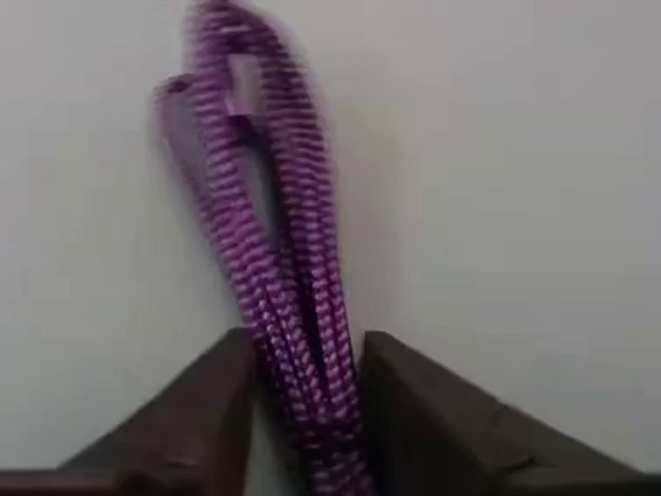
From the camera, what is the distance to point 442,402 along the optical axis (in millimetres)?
76

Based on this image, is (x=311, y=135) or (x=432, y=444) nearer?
(x=432, y=444)

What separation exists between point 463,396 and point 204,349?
60 millimetres

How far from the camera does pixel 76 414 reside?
4.37 inches

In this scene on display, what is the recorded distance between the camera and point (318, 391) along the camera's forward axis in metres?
0.098

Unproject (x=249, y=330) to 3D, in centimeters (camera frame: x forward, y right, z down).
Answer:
(10.2, -1.5, 1.5)

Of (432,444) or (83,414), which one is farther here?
(83,414)

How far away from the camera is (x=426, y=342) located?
12.9cm

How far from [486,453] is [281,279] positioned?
2.01 inches

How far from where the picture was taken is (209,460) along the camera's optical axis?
59mm

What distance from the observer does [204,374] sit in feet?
0.269

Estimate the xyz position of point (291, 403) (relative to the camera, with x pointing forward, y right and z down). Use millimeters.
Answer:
(97, -7, 27)

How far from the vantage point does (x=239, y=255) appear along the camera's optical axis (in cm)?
10.6

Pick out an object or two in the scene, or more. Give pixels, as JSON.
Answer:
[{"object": "purple cable", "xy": [279, 267]}]

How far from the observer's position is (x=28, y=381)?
0.111 meters

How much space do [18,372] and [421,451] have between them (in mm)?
84

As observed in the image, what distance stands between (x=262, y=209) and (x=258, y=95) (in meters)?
0.024

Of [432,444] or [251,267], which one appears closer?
[432,444]
